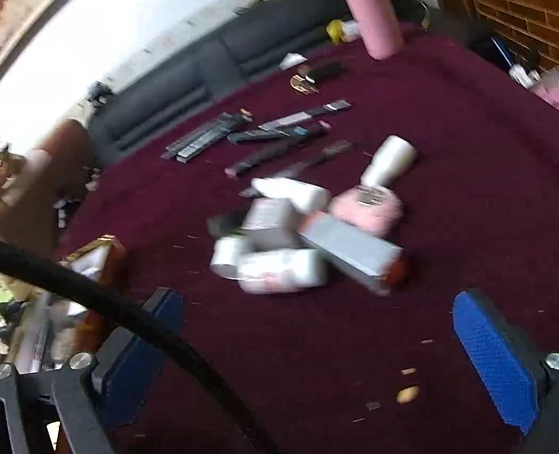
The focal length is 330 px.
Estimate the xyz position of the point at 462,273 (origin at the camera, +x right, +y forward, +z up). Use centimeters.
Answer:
(12.1, 19.3, -3.3)

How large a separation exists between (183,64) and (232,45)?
0.816 ft

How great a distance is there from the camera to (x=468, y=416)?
0.444 feet

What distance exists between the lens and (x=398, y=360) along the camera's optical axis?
0.180m

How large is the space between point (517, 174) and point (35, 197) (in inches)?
66.82

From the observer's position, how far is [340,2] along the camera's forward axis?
3.858ft

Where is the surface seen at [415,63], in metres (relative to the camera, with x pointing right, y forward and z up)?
(0.194, 0.402, 0.236)

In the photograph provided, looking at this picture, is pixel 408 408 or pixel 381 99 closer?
pixel 408 408

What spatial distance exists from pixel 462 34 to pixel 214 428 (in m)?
1.232

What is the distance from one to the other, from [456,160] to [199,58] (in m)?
1.384

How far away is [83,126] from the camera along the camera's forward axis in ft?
5.425

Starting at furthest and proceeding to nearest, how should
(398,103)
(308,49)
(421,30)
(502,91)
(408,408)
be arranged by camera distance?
1. (308,49)
2. (421,30)
3. (398,103)
4. (502,91)
5. (408,408)

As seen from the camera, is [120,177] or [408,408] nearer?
[408,408]

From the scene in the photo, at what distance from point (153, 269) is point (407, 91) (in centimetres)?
38.8

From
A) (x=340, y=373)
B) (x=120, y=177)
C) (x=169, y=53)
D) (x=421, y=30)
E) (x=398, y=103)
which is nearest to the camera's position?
(x=340, y=373)

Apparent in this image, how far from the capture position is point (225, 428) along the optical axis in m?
0.202

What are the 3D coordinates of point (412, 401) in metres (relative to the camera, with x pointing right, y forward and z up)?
(0.073, 0.158, -0.103)

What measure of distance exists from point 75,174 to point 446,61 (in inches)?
69.11

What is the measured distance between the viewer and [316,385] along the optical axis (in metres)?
0.196

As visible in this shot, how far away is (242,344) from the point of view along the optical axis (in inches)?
9.75

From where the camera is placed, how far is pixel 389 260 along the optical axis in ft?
0.656

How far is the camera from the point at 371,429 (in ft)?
0.523

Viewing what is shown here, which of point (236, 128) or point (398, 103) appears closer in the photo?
point (398, 103)
